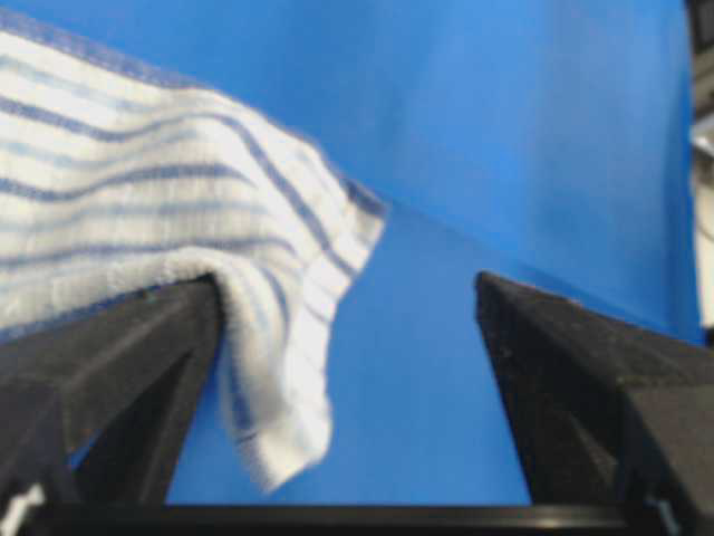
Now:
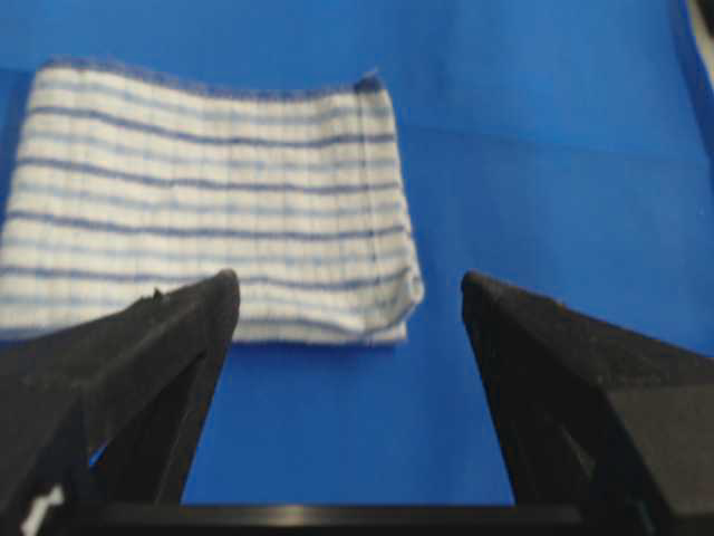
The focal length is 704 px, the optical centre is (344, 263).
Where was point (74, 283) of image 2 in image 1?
out of view
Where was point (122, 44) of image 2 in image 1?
out of view
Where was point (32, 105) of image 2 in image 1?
out of view
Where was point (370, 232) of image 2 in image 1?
hidden
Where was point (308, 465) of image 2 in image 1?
out of view
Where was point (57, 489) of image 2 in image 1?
on the gripper
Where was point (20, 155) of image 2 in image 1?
out of view
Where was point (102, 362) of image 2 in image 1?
on the gripper
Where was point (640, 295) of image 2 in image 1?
hidden
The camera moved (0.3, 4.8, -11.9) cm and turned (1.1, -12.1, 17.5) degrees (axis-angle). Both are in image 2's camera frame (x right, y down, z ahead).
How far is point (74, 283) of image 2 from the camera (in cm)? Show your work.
Same point in image 1: out of view, so can't triangulate
Depth by eye ≈ 30.2 cm
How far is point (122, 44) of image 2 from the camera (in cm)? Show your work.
Same point in image 1: out of view, so can't triangulate
Depth by eye ≈ 38.7 cm
